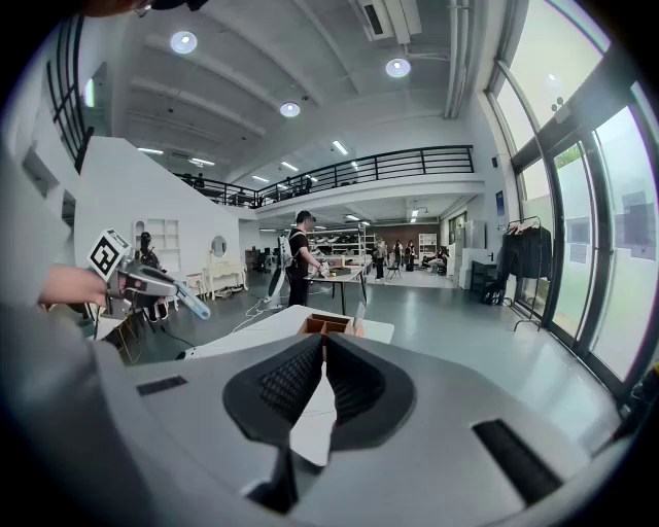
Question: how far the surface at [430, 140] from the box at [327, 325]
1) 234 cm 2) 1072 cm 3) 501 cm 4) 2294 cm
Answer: 3

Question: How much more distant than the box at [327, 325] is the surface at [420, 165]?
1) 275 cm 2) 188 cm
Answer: 1

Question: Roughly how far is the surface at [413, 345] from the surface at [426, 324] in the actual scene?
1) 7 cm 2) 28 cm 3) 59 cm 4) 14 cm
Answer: 3

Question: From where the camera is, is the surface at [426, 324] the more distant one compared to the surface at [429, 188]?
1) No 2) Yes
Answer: 1

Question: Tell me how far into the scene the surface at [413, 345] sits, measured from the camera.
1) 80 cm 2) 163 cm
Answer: 2

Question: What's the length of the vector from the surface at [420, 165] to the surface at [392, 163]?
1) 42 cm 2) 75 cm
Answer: 2

